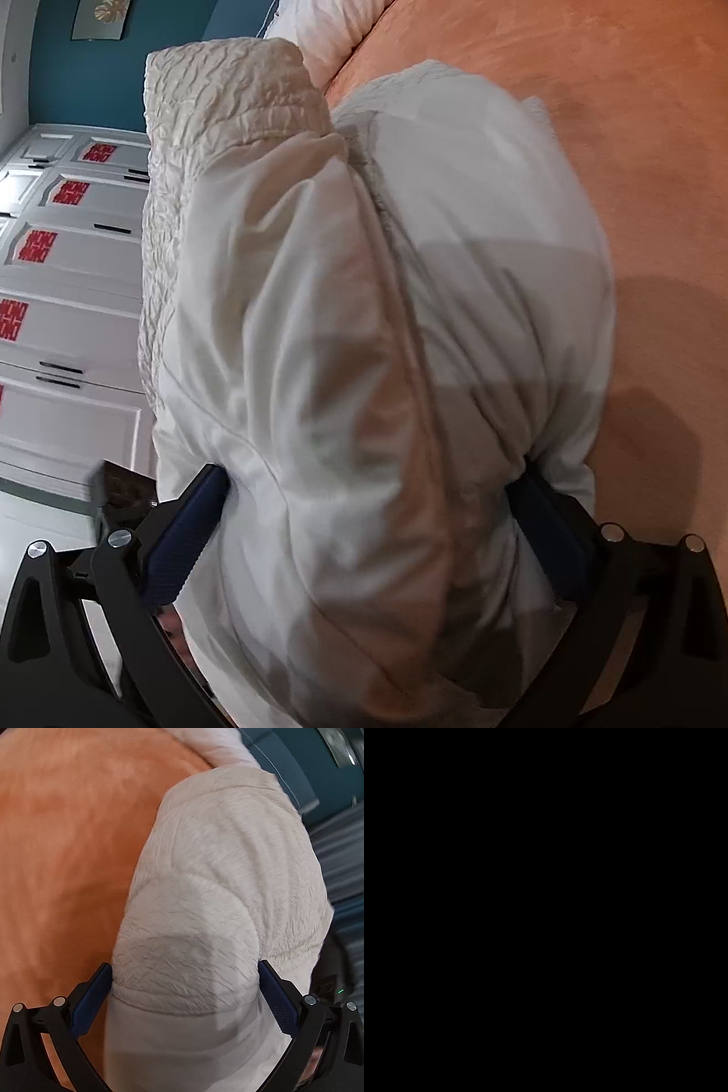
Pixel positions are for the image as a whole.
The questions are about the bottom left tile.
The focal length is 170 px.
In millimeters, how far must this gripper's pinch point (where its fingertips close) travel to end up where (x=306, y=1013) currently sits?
94

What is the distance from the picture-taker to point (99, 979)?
0.281 ft

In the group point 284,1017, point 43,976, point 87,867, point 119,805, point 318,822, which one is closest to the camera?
point 284,1017

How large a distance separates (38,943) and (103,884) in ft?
0.27

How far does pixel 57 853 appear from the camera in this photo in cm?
12.6

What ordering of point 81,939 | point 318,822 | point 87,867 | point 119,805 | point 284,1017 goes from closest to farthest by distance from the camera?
point 284,1017, point 81,939, point 87,867, point 119,805, point 318,822

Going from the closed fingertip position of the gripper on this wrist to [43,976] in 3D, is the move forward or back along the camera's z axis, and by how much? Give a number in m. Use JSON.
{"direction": "back", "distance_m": 0.036}

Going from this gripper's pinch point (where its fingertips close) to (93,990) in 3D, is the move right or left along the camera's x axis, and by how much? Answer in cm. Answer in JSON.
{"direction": "left", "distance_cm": 4.8}

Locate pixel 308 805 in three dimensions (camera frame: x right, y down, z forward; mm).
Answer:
(1388, -1176, 1267)

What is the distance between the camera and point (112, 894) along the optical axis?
156 mm

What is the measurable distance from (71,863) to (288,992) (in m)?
0.19

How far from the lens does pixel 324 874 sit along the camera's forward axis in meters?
1.33

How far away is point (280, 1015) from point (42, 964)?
0.517ft

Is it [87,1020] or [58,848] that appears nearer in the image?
[87,1020]

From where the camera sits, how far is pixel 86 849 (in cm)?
14.8

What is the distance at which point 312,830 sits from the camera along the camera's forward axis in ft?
5.20

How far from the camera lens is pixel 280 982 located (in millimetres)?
76

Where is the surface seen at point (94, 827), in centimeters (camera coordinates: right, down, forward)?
(-9.6, -9.1, 15.9)

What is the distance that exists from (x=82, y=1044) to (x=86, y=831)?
20.0 cm

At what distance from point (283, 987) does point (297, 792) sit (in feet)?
6.66

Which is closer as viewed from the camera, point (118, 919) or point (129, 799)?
point (118, 919)

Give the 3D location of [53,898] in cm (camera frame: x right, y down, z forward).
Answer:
(-10.7, -1.1, 11.6)

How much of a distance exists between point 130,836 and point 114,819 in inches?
1.20

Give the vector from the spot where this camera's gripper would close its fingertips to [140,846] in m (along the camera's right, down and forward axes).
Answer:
(-0.051, -0.117, 0.067)

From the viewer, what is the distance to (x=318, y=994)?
245 mm

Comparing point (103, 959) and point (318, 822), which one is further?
point (318, 822)

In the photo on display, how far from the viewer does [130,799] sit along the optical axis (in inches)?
8.15
